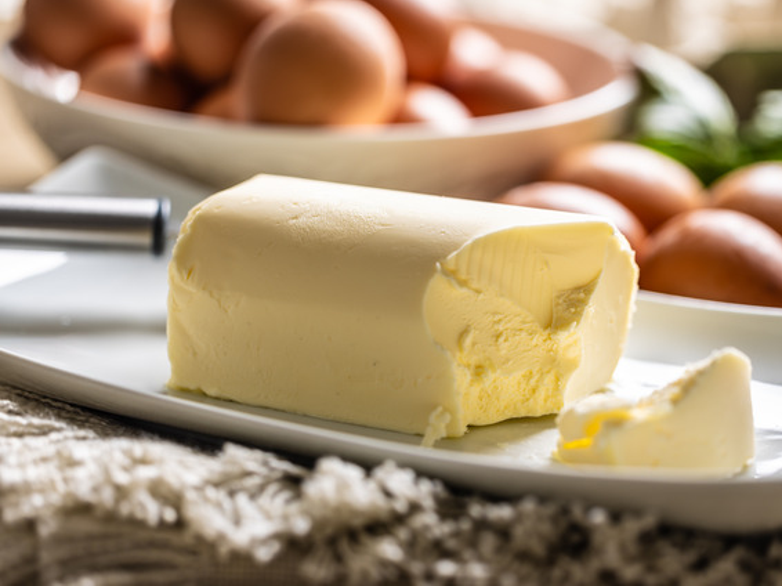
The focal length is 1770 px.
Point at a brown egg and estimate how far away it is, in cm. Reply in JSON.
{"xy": [322, 65], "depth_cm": 51.0}
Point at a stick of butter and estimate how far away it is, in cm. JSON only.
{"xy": [395, 304], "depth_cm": 39.6}
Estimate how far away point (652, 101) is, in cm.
63.9
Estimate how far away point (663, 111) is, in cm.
62.1
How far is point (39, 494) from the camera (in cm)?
36.2
